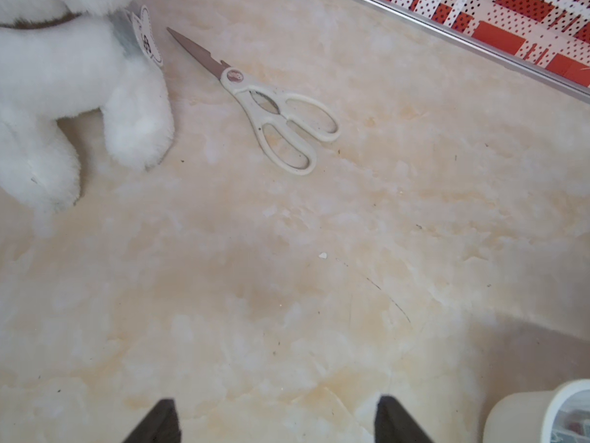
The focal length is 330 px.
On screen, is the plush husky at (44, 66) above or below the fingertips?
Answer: above
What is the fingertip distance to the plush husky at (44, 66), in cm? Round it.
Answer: 20 cm
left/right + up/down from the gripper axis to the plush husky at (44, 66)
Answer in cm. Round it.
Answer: left by 13 cm and up by 8 cm
